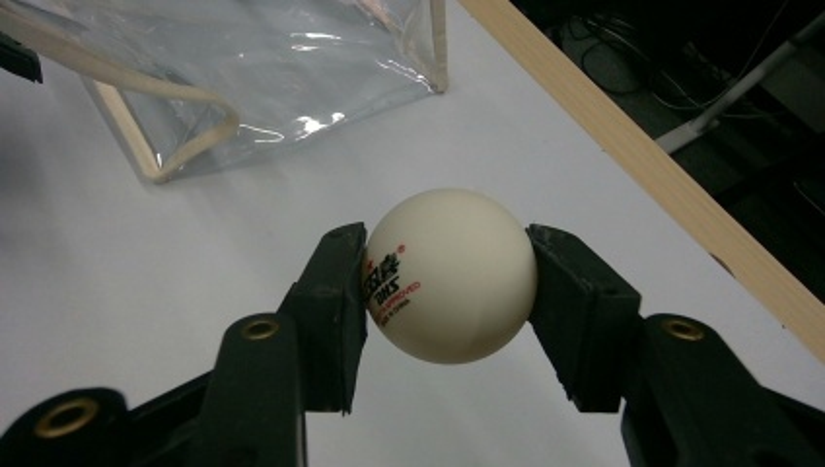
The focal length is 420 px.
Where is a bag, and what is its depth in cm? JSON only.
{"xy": [263, 59], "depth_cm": 35.0}
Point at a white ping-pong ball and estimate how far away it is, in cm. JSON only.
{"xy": [452, 275], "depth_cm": 7.7}
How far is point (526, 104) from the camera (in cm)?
39.6
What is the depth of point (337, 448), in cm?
22.5
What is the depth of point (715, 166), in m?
1.40
